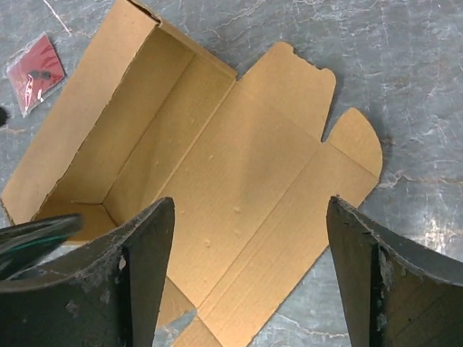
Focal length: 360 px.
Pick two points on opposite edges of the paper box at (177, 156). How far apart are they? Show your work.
Actual span ~ 21.6 cm
Opposite edges: (73, 74), (312, 264)
Span in pixels = sqrt((312 - 73)**2 + (264 - 74)**2) = 305 px
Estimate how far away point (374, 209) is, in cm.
24.9
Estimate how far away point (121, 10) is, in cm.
23.1
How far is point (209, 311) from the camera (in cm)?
28.9
